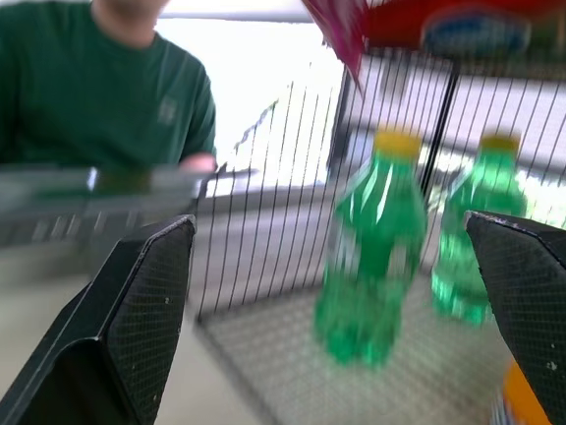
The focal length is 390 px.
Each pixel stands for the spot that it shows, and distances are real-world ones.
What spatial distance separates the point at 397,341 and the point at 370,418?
0.284 feet

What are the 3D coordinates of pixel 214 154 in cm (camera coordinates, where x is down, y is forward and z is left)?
(-13.5, 90.9, 16.0)

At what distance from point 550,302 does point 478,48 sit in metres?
0.171

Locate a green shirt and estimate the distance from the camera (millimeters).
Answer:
(87, 84), 701 millimeters

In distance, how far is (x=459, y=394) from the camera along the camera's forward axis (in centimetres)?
25.0

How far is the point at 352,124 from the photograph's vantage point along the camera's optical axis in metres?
0.937

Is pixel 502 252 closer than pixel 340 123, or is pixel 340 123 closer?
pixel 502 252

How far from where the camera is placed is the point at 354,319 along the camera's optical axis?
25.3cm

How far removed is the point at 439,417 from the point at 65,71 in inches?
29.55

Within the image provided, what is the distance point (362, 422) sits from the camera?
220 mm

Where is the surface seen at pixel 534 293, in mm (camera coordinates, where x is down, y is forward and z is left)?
(16, 75, -49)

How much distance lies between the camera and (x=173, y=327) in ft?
0.273

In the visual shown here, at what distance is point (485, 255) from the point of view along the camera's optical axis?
0.310ft

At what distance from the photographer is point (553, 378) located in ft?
0.231

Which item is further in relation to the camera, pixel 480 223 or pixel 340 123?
pixel 340 123

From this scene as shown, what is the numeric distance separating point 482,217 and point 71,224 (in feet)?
0.894

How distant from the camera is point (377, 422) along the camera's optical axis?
0.222m

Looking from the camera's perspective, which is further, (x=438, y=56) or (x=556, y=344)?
(x=438, y=56)
